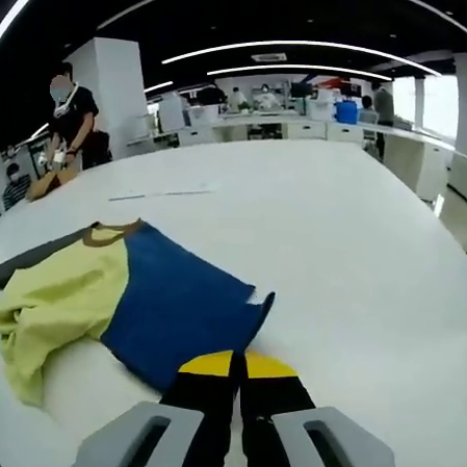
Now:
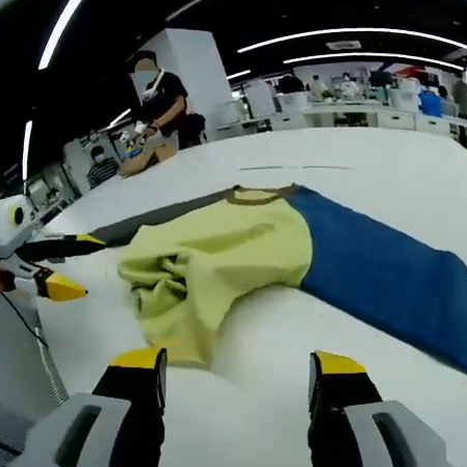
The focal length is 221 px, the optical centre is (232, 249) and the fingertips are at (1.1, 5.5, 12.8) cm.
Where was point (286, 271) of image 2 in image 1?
[88, 327]
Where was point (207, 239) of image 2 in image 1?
[48, 289]
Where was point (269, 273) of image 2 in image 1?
[76, 328]
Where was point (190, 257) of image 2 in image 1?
[22, 314]
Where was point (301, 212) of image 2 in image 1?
[128, 256]
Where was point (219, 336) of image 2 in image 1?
[41, 383]
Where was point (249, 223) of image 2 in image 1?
[84, 269]
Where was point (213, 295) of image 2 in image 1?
[29, 351]
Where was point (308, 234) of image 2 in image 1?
[125, 282]
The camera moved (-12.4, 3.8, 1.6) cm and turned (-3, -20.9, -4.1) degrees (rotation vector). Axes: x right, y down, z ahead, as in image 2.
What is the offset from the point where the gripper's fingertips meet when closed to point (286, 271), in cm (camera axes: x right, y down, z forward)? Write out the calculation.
Same point in image 1: (88, 327)
Lens distortion: too large to triangulate
Estimated depth ≈ 19.9 cm
Right of the camera ≈ 5.0 cm
Down from the camera ≈ 2.1 cm
Offset = (right, down, depth) - fingertips = (5.0, 2.1, 19.9) - (1.1, 5.5, 12.8) = (3.9, -3.4, 7.1) cm
Would the fingertips close on that exact spot? no
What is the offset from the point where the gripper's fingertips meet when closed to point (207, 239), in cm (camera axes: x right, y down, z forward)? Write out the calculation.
Same point in image 1: (48, 289)
Lens distortion: too large to triangulate
Estimated depth ≈ 27.6 cm
Right of the camera = (x - centre x) * depth / focal length = (207 - 232) * 27.6 / 221 = -3.1 cm
Down from the camera = (y - centre y) * depth / focal length = (239 - 249) * 27.6 / 221 = -1.2 cm
Offset = (right, down, depth) - fingertips = (-3.1, -1.2, 27.6) - (1.1, 5.5, 12.8) = (-4.2, -6.7, 14.8) cm
Would the fingertips close on that exact spot? no
